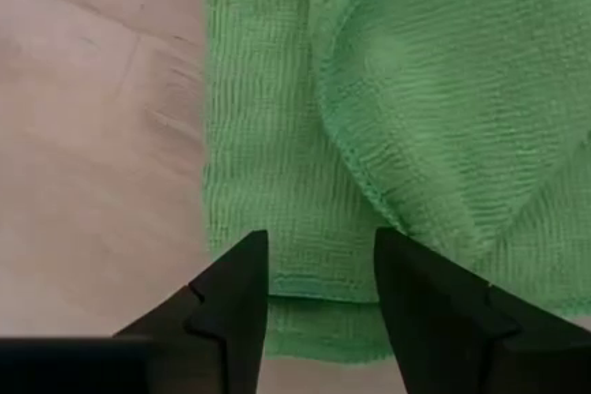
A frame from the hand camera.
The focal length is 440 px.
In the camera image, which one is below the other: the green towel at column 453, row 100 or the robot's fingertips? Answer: the robot's fingertips
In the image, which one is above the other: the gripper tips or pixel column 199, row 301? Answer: the gripper tips
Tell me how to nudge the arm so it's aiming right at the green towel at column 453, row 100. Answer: 36 millimeters to the right; 32 millimeters up
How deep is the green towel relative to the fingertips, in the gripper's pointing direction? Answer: 21 millimeters
